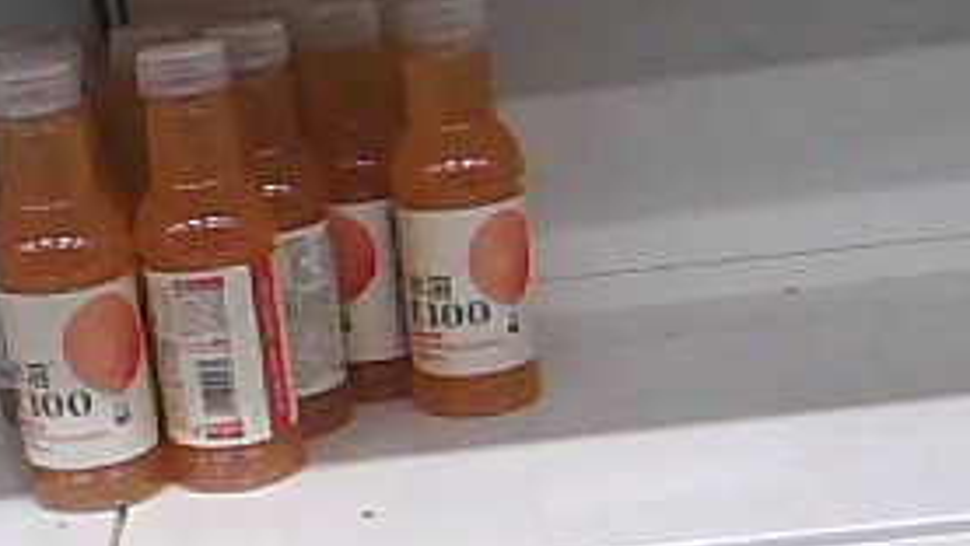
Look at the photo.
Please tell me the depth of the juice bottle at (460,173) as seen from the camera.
The camera sees the juice bottle at (460,173) at a depth of 0.814 meters.
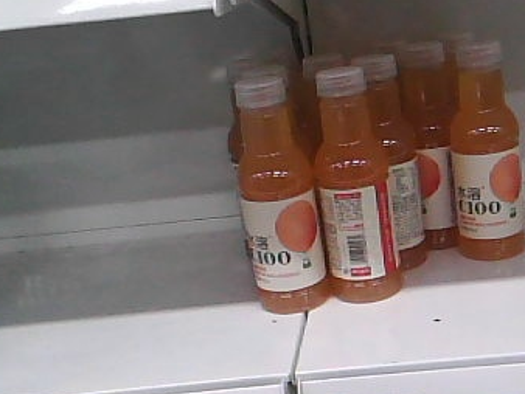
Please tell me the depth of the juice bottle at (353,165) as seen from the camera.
The camera sees the juice bottle at (353,165) at a depth of 0.629 meters.
